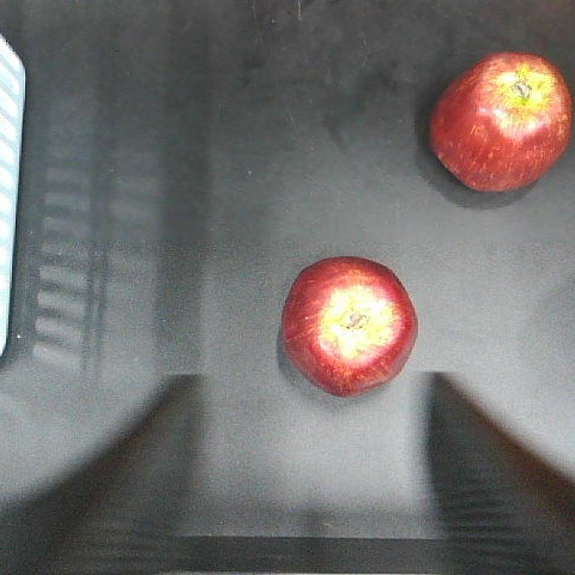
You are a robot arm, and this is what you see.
Measured against the claw, the red apple near <350, 322> lies right.
In the pointing direction, the distance still to close between the jaws and the red apple near <350, 322> is 6.3 inches.
